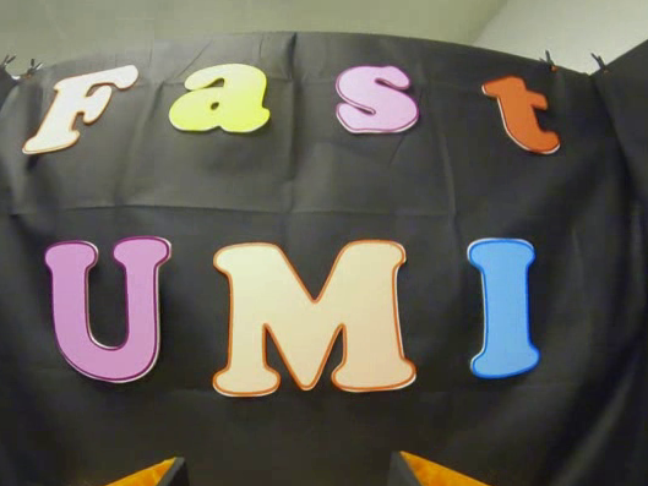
the surface at [38, 42] to the surface at [238, 448] depth separation	1.306m
distance camera to the surface at [576, 94]	0.855m
the surface at [238, 448] to the surface at [507, 321] straight line	0.561m
the surface at [507, 321] depth	0.665m
